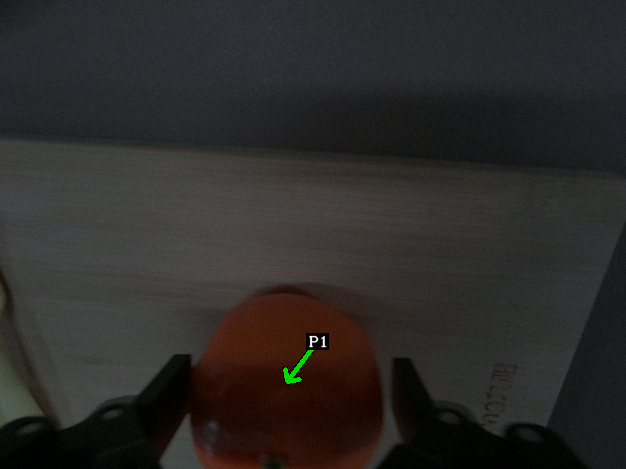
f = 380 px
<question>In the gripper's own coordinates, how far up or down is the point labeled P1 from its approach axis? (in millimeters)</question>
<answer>19 mm up</answer>
